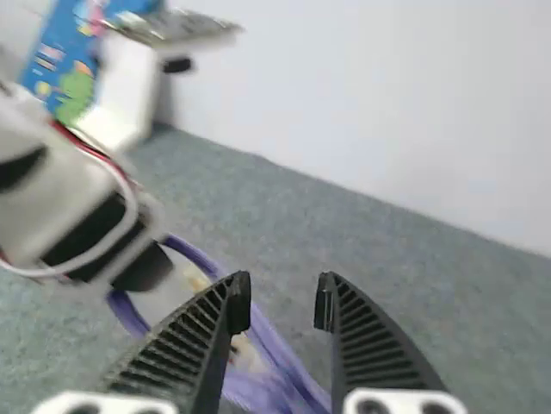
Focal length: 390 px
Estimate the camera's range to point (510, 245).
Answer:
48.7 cm
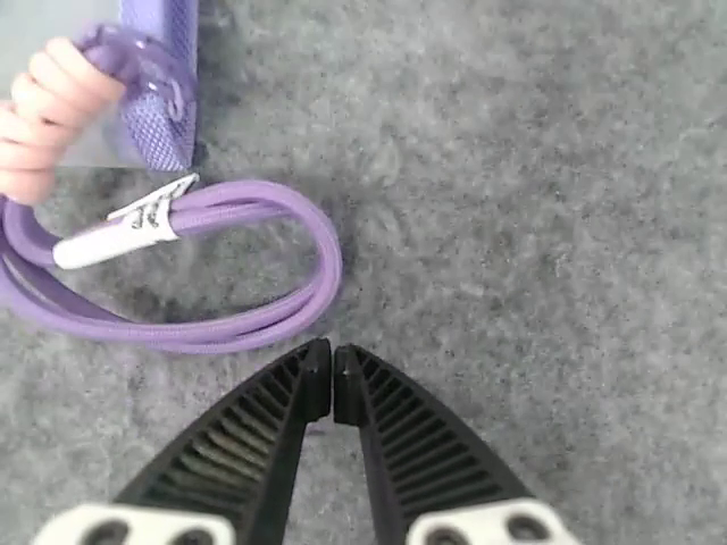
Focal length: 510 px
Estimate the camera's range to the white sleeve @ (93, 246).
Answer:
11.9 cm
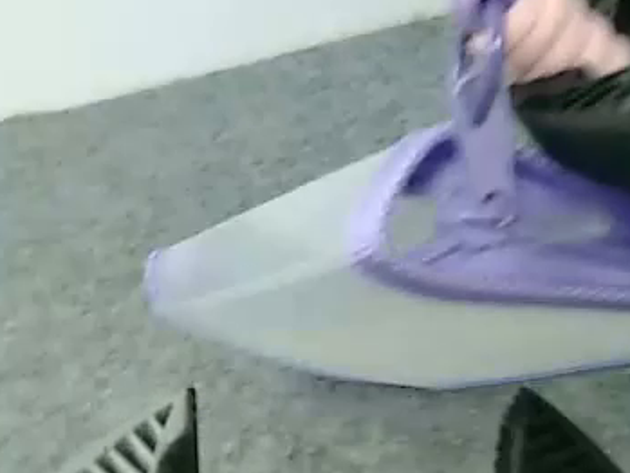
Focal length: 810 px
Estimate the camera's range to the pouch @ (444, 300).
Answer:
14.5 cm
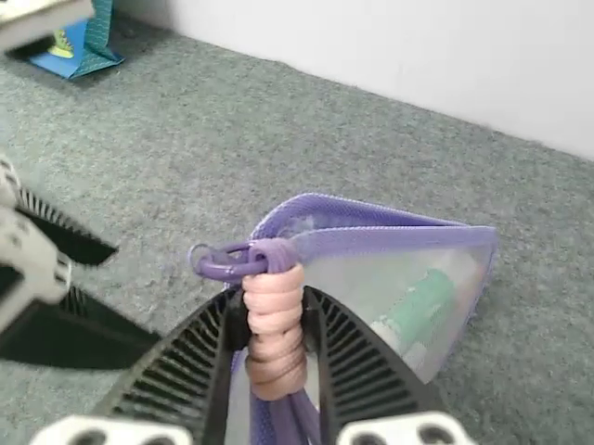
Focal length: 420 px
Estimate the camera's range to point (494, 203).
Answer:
40.7 cm
